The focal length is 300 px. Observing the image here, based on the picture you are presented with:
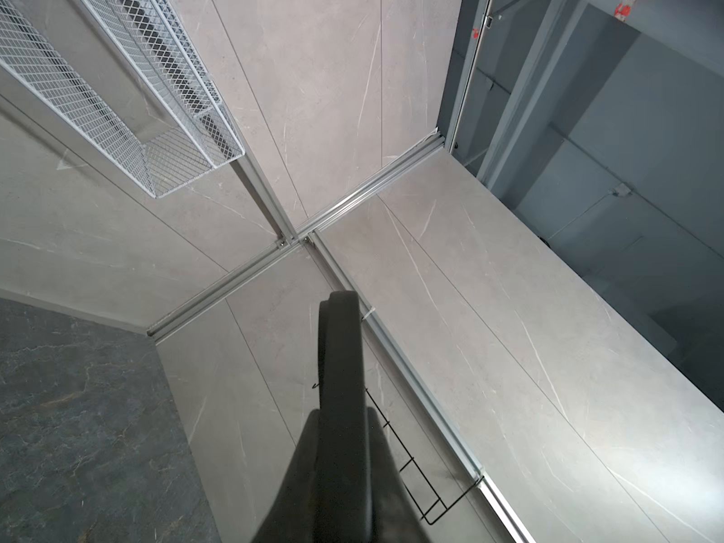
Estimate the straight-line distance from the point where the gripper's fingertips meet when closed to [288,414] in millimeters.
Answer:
683

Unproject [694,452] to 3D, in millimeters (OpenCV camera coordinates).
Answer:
(626, 319, 631)

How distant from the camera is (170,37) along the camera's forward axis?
327 millimetres

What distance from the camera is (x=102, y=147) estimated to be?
29.3 cm

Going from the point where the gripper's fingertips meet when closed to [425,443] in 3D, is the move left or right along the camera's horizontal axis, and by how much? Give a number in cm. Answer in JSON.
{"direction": "right", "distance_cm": 13.8}

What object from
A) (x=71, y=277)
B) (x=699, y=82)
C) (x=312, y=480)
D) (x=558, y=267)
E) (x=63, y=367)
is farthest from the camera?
(x=699, y=82)

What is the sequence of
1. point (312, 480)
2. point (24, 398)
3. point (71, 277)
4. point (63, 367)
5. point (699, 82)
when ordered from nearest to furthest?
point (312, 480)
point (24, 398)
point (63, 367)
point (71, 277)
point (699, 82)

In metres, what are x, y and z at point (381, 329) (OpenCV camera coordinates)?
(0.043, 0.125, 0.726)

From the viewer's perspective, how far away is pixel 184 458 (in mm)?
606

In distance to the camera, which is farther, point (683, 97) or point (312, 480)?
point (683, 97)

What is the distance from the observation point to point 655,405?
659 millimetres

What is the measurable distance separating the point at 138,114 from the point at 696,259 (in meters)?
3.539

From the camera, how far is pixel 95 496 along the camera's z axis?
408mm

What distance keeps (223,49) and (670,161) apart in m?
3.040

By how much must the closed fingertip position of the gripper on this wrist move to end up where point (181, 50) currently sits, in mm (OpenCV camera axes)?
(-205, -289, 237)

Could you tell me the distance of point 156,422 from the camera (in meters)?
0.585

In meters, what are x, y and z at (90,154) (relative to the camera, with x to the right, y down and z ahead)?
(-0.377, -0.152, 0.391)

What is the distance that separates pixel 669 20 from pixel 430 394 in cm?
164.8

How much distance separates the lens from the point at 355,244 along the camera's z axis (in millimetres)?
831

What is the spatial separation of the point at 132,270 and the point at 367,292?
51.8cm

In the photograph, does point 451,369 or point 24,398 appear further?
point 451,369

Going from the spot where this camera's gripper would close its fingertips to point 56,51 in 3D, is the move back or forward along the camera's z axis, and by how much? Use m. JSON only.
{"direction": "forward", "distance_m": 0.189}

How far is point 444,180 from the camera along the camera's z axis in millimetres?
879

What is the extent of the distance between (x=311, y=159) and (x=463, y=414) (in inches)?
24.17

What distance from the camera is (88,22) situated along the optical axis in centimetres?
29.9

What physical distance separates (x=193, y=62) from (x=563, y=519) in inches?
36.45

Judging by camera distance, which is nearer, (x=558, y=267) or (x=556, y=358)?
(x=556, y=358)
